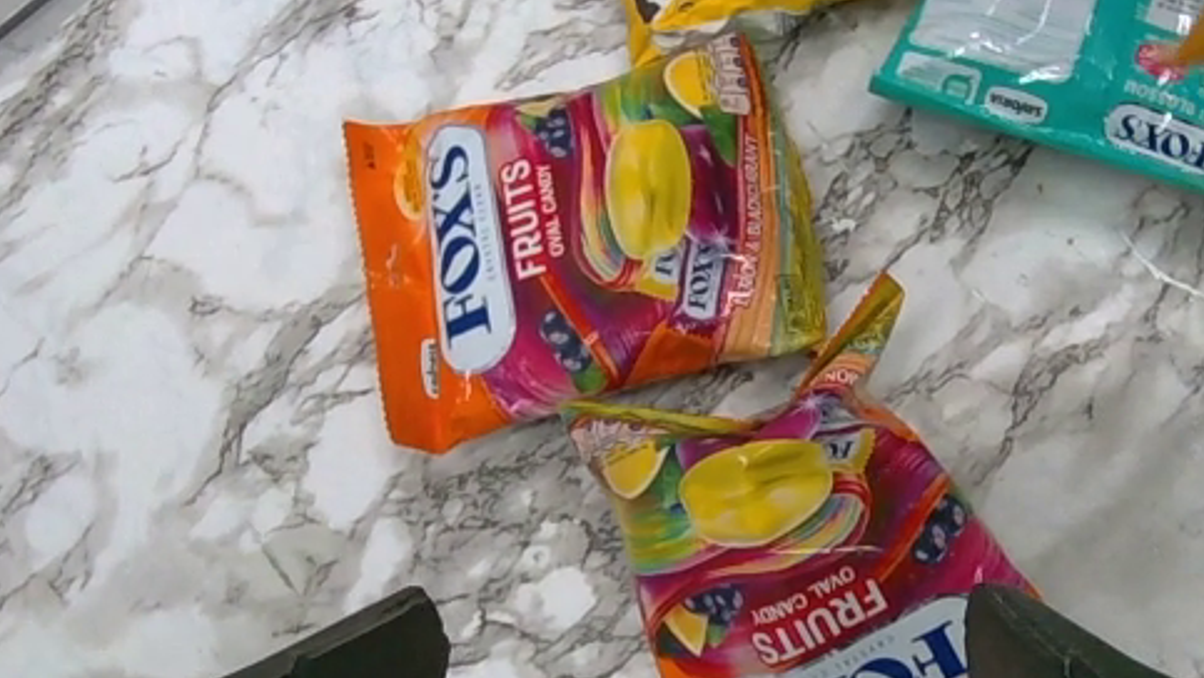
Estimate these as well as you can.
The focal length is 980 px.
est. length of the fruit packet seen at <604, 238> (inches): 6.5
the teal plastic mint pouch depth (from camera) (inches): 13.3
